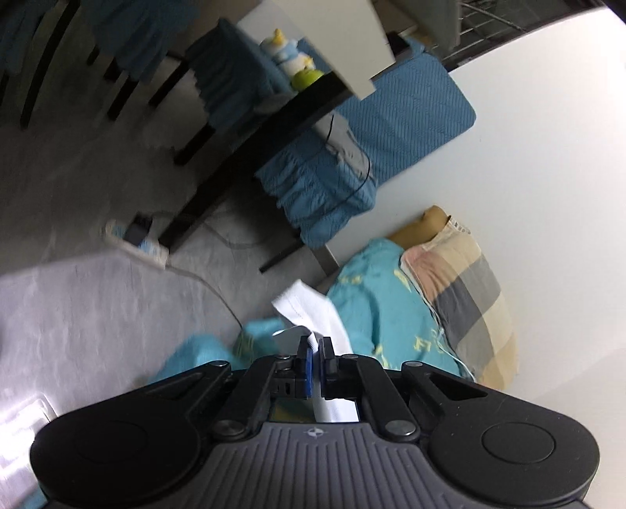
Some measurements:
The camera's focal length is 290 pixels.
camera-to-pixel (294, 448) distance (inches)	2.2
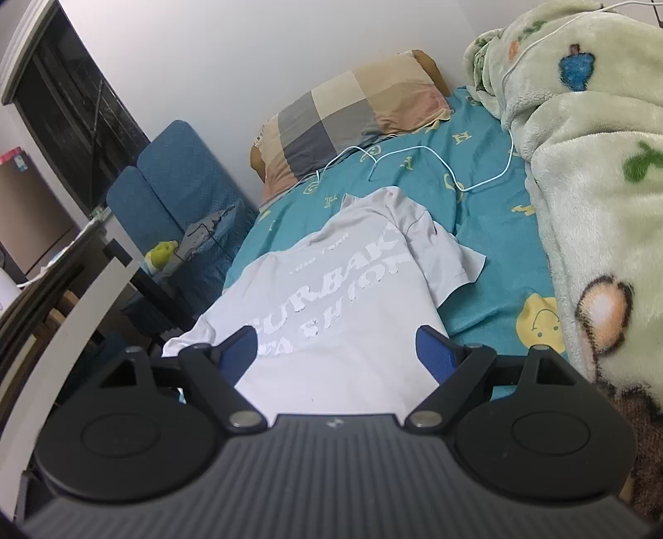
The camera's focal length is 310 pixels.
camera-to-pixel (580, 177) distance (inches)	6.8
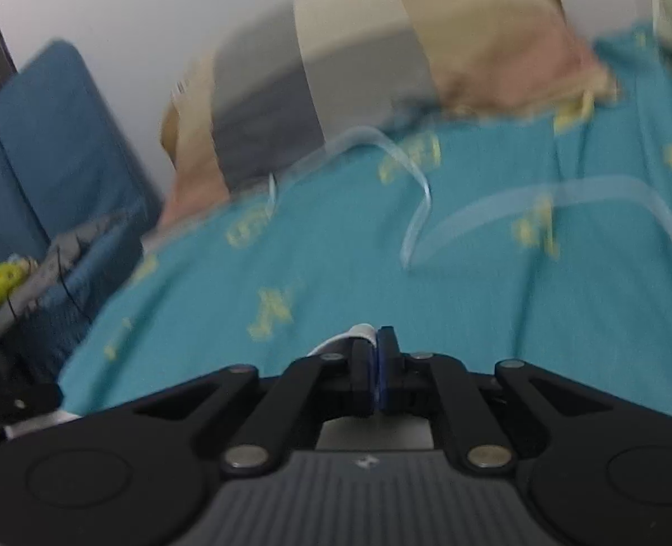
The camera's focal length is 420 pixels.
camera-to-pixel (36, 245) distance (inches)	38.4
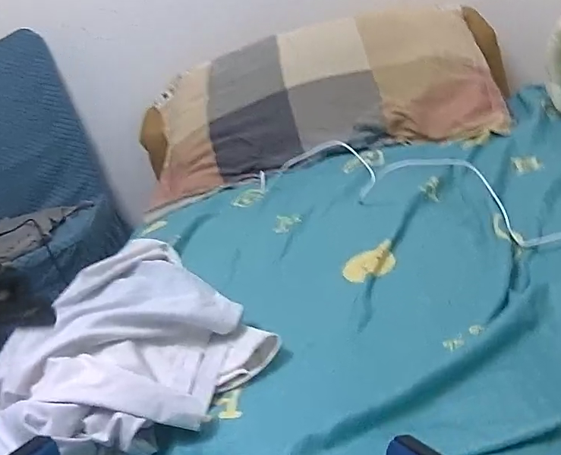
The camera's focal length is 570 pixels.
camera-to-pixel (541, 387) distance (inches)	14.1
